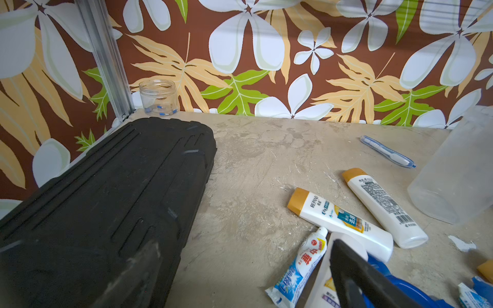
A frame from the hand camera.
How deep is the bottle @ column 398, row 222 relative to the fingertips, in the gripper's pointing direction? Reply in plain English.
Along the gripper's pointing direction, the bottle @ column 398, row 222 lies ahead of the fingertips by 4in.
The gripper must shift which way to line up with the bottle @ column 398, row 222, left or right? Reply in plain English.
In this image, the bottle @ column 398, row 222 sits on the gripper's right.
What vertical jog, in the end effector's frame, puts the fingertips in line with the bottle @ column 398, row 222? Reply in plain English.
In the end effector's frame, the vertical correction needed to align with the bottle @ column 398, row 222 is 3in down.
